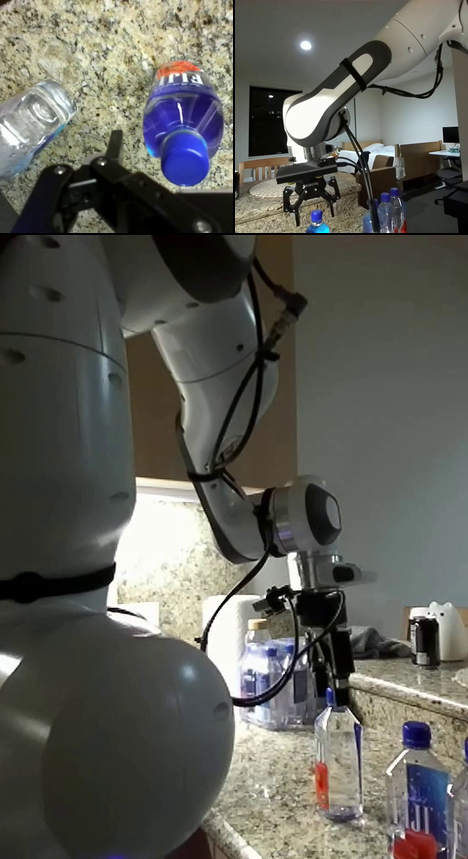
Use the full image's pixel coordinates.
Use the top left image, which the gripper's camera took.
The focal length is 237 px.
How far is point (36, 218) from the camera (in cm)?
8.1
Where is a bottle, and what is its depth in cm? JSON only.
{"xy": [184, 118], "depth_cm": 16.8}
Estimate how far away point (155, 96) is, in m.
0.188
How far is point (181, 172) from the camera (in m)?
0.145
